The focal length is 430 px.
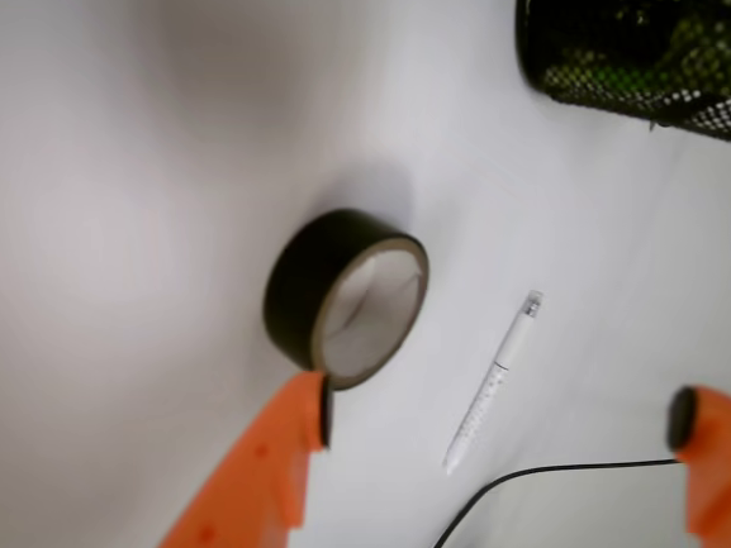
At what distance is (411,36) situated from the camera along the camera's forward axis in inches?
4.23

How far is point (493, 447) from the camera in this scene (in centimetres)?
39.8

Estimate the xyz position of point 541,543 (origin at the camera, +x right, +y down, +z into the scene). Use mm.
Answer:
(337, 517, 814)

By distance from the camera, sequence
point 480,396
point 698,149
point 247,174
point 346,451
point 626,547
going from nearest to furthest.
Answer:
point 247,174
point 346,451
point 480,396
point 698,149
point 626,547

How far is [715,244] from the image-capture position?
45.7cm

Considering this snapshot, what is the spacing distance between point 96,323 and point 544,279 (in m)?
0.264

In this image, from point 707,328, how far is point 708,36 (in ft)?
1.665

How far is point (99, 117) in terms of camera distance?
68mm

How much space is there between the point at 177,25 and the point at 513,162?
143mm

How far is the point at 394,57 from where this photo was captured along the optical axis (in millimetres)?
106

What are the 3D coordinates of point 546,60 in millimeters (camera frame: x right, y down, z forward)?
(59, -70, 141)

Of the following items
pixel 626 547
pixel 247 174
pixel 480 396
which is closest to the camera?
pixel 247 174

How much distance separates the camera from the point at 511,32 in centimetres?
13.7

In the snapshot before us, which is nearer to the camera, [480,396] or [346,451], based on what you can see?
[346,451]

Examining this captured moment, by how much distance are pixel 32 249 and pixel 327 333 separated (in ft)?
0.262

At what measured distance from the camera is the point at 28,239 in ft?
0.223

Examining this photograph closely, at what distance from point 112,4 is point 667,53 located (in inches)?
5.31

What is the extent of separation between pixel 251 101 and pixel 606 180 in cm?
27.9

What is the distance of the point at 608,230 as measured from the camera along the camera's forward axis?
36.2 centimetres

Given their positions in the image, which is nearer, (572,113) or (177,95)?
(177,95)

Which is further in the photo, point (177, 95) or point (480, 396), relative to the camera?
point (480, 396)

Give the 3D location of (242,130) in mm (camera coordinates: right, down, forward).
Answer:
(-24, -28, 86)

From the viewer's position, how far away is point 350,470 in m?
0.192
